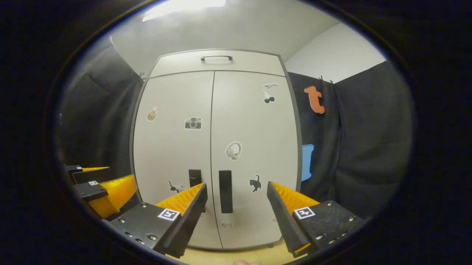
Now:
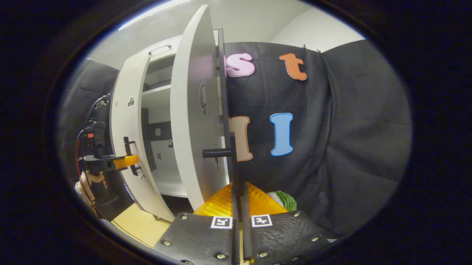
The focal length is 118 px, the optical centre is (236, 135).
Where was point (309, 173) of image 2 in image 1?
[321, 195]
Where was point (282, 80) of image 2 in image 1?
[306, 112]
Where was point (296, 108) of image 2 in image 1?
[316, 140]
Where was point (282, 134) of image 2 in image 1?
[306, 163]
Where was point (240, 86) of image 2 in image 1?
hidden
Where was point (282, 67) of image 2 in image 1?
[307, 100]
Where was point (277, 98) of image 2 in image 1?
[303, 130]
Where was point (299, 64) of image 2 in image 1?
[319, 98]
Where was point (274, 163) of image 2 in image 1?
hidden
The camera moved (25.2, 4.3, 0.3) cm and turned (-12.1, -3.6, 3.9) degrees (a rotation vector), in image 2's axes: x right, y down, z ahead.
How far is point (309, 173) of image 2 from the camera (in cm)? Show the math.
Match in image 1: (321, 195)
Lens distortion: too large to triangulate
Depth ≈ 77.3 cm
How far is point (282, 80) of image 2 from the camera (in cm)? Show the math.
Match in image 1: (306, 112)
Lens distortion: too large to triangulate
Depth ≈ 66.8 cm
